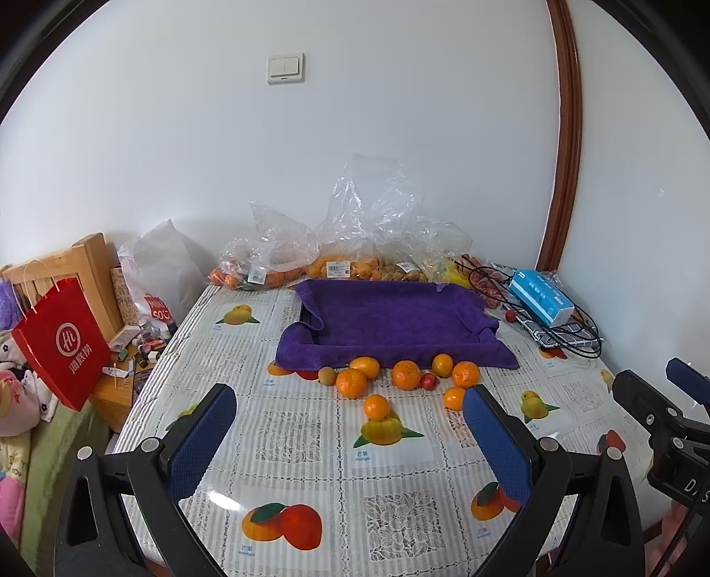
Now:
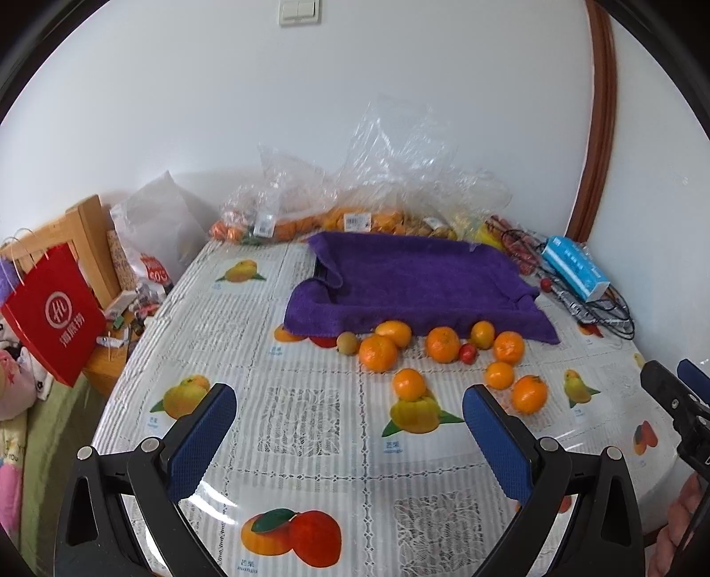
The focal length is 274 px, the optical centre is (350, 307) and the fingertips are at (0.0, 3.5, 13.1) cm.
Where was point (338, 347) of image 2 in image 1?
[319, 379]
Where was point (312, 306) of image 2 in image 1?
[298, 346]
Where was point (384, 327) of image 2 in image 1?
[357, 362]
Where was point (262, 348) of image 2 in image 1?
[258, 380]
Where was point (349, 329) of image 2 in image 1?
[328, 364]
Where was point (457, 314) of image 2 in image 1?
[420, 349]
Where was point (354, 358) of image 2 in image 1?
[333, 388]
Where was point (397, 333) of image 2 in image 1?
[367, 367]
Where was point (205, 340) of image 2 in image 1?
[210, 373]
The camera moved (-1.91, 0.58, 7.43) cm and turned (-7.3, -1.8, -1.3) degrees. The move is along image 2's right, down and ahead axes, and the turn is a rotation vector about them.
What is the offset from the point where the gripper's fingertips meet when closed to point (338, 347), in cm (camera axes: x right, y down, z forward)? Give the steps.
Match in image 1: (319, 379)
Lens distortion: small
With the camera's turn undone = (319, 379) rotated by (7.3, 1.8, 1.3) degrees = (327, 342)
Disparity in x = 327 - 338 = -11 px
Pixels from centre = 327 - 350 = -23 px
Depth = (focal length * move right - pixels from centre * move ahead) / disparity = (274 * (-1.91) - (-23) * 7.43) / (-11) = (-523.34 - (-170.89)) / (-11) = -352.45 / (-11) = 32.0 cm
Right of the camera = (x - centre x) * depth / focal length = (338 - 350) * 32.0 / 274 = -1.4 cm
Down from the camera = (y - centre y) * depth / focal length = (347 - 307) * 32.0 / 274 = 4.7 cm
Offset = (right, down, depth) - fingertips = (-1.4, 4.7, 32.0) - (0.0, 3.5, 13.1) = (-1.4, 1.2, 18.9) cm
Between the fingers? no
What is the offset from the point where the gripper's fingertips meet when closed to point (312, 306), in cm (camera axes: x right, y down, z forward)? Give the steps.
Match in image 1: (298, 346)
Lens distortion: small
With the camera's turn undone = (298, 346) rotated by (7.3, 1.8, 1.3) degrees = (307, 310)
Disparity in x = 307 - 312 = -5 px, too small to triangulate
Depth by eye ≈ 31.7 cm
Right of the camera = (x - centre x) * depth / focal length = (312 - 350) * 31.7 / 274 = -4.4 cm
Down from the camera = (y - centre y) * depth / focal length = (306 - 307) * 31.7 / 274 = -0.1 cm
Offset = (right, down, depth) - fingertips = (-4.4, -0.1, 31.7) - (0.0, 3.5, 13.1) = (-4.4, -3.6, 18.6) cm
Between the fingers? no
